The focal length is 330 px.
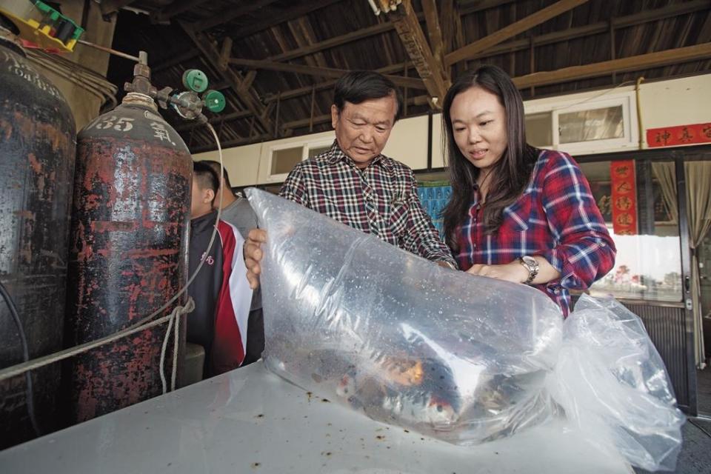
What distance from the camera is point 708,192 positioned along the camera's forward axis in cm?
523

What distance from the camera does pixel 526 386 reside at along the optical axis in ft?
2.04

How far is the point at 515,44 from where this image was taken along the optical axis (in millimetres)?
4035

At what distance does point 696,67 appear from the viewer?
374 cm

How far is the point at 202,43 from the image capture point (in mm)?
4605

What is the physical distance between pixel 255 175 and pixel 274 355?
16.3ft

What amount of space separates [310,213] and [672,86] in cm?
434

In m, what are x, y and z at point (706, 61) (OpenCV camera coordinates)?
(3.89, -1.95, 3.69)

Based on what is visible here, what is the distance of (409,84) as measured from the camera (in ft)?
13.8

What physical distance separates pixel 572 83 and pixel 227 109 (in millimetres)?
5203

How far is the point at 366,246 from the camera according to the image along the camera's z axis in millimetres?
824

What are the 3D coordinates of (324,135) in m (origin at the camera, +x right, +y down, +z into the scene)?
(-0.45, -1.50, 4.90)

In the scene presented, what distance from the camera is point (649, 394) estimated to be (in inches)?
26.3

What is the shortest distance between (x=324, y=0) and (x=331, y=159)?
331cm

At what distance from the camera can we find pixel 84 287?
810 mm

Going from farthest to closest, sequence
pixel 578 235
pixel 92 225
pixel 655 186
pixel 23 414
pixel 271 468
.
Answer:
pixel 655 186
pixel 578 235
pixel 92 225
pixel 23 414
pixel 271 468

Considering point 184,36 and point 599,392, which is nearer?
point 599,392

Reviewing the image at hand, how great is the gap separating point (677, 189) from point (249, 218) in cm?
408

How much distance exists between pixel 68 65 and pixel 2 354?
3.61 meters

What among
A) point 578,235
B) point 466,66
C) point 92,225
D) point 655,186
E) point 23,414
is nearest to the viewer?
point 23,414

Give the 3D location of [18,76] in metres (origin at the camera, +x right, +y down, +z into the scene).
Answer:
(-0.65, -0.31, 0.64)

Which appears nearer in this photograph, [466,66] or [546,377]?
[546,377]

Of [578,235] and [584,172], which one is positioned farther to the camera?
[584,172]
